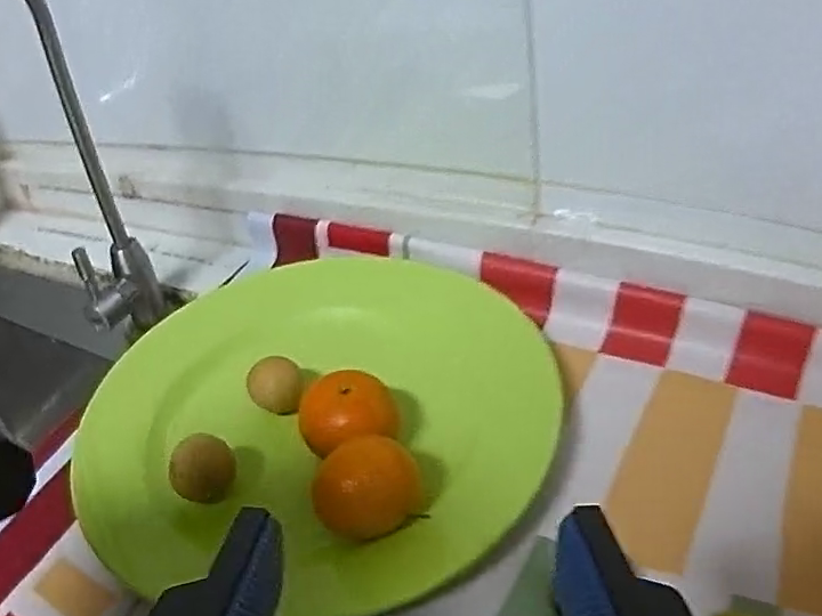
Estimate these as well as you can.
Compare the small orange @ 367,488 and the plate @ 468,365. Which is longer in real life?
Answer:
The plate.
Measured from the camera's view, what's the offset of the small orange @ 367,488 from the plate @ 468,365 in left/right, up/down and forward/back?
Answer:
Left by 4.0 centimeters, down by 3.9 centimeters and back by 7.7 centimeters.
